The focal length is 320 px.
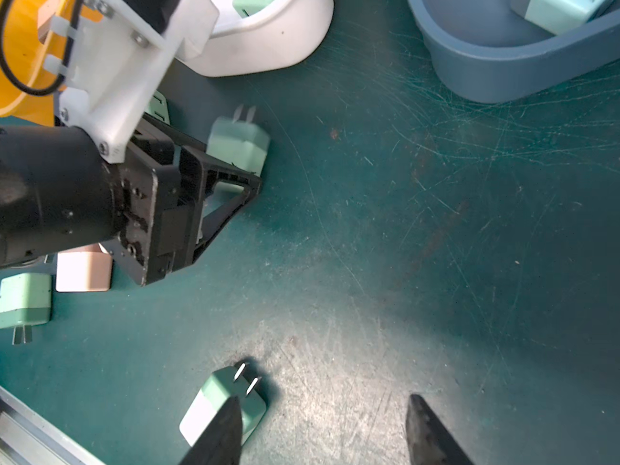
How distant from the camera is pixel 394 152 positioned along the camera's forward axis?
224 mm

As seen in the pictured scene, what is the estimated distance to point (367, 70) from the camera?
9.56 inches

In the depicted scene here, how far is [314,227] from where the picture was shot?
9.32 inches

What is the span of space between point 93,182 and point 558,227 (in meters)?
0.245

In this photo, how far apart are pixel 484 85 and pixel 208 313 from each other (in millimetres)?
238

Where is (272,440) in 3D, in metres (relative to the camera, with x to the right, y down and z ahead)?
(-0.026, 0.136, 0.222)

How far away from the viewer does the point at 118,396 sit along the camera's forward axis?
279mm

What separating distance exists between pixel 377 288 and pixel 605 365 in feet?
0.406

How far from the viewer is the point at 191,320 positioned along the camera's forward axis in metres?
0.263

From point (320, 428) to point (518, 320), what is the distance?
138 mm

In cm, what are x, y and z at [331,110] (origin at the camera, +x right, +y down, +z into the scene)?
(1.7, -8.7, 24.8)

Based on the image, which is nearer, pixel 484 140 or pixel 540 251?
pixel 540 251

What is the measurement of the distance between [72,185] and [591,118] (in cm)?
27.5

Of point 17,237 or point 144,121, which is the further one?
point 144,121

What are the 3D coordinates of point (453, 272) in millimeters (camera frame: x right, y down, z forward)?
(89, 23, 197)

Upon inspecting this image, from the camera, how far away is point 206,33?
17.3 cm

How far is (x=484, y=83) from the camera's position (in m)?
0.174

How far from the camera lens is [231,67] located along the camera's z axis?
0.262 meters

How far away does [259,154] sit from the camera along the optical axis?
25.2 cm

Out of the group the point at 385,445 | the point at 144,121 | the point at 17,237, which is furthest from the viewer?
the point at 385,445

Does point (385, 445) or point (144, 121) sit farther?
point (385, 445)

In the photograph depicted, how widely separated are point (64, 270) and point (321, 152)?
251mm

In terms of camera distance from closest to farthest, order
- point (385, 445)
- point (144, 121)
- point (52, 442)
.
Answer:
1. point (144, 121)
2. point (385, 445)
3. point (52, 442)
